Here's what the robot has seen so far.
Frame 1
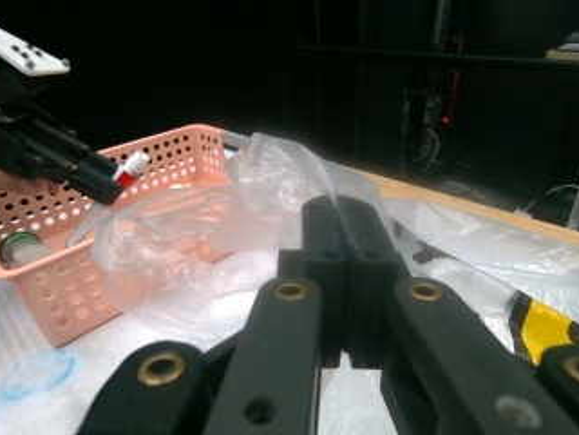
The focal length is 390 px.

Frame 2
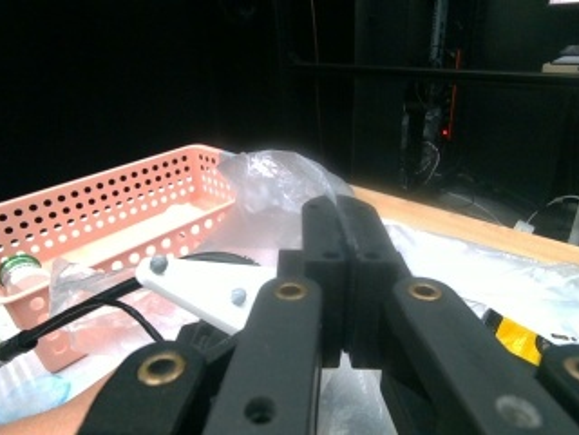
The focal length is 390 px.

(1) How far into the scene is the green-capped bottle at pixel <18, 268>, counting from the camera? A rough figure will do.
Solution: 0.4 m
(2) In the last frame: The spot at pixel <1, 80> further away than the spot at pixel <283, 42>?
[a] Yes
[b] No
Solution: [b] No
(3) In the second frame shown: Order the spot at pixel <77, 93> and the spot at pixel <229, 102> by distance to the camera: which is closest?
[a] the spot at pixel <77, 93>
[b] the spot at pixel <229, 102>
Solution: [a] the spot at pixel <77, 93>
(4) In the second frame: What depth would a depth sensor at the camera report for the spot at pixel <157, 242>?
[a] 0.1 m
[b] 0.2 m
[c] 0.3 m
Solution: [c] 0.3 m
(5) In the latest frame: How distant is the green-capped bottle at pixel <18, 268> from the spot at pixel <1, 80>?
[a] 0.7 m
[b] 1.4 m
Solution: [a] 0.7 m
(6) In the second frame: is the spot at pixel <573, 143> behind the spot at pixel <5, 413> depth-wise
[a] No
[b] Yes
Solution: [b] Yes
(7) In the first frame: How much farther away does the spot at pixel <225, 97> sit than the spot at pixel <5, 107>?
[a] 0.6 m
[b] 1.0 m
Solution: [b] 1.0 m
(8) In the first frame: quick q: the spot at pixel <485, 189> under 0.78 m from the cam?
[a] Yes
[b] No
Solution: [b] No
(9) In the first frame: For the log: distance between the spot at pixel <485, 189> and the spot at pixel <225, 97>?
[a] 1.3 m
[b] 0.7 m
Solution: [a] 1.3 m
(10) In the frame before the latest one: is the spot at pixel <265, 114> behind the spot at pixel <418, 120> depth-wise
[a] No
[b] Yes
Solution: [a] No
